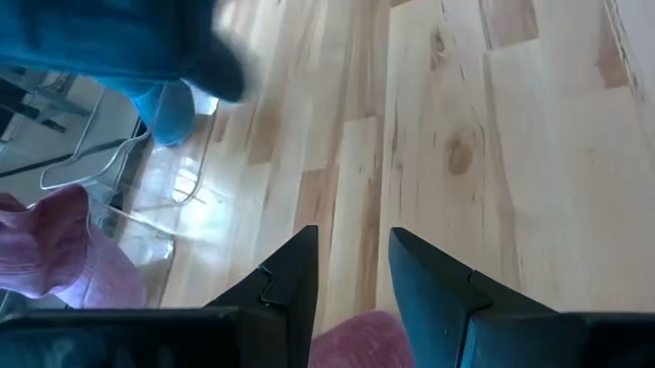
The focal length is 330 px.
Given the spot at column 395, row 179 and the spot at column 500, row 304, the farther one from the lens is the spot at column 395, row 179.
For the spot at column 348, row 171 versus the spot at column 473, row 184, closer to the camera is the spot at column 473, row 184.
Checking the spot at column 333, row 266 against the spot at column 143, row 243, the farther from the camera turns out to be the spot at column 143, row 243.
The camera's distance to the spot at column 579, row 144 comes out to 0.226 m.
